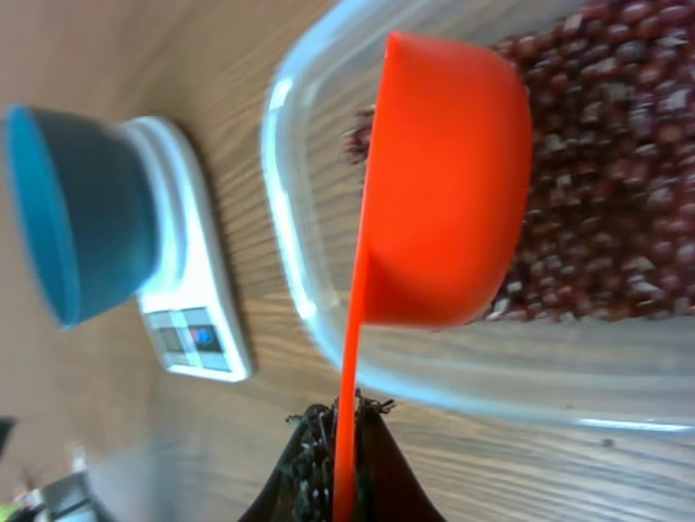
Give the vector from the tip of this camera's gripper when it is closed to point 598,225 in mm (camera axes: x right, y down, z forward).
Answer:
(72, -45, 39)

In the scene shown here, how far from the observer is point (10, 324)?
0.985m

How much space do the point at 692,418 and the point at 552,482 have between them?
64mm

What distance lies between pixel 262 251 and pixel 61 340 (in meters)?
0.820

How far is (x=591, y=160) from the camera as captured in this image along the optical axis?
134mm

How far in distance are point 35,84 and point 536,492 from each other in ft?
2.763

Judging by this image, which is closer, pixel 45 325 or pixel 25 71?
pixel 25 71

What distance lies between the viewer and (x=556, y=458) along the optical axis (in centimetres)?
18.9

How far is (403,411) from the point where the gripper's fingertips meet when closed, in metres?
0.165

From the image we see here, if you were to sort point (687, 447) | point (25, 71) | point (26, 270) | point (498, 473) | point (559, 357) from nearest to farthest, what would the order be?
point (687, 447)
point (559, 357)
point (498, 473)
point (25, 71)
point (26, 270)

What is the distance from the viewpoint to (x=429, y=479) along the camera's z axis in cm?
24.5

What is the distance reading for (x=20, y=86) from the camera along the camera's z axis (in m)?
0.778

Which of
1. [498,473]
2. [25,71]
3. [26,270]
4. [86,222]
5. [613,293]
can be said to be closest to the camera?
[613,293]

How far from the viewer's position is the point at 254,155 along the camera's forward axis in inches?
12.15

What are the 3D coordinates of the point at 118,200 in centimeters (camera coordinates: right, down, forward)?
(-15.3, -4.0, 31.5)

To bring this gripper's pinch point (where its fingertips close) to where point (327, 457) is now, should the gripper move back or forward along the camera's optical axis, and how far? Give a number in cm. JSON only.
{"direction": "back", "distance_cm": 2.5}

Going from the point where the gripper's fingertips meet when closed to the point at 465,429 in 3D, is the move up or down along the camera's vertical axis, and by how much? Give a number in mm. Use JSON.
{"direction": "down", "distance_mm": 45}

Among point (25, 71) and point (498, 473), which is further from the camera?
point (25, 71)

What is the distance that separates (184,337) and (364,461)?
366 millimetres

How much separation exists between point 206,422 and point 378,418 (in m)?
0.417

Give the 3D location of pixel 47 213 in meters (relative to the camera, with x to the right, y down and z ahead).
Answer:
(-0.262, -0.041, 0.412)

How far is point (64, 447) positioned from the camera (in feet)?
3.426

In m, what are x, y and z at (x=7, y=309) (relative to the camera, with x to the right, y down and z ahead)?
(-0.707, 0.101, 0.981)

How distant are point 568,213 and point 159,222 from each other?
0.933 ft

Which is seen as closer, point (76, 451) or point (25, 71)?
point (25, 71)

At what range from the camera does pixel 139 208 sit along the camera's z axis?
32.8 cm

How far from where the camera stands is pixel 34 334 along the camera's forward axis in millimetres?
1012
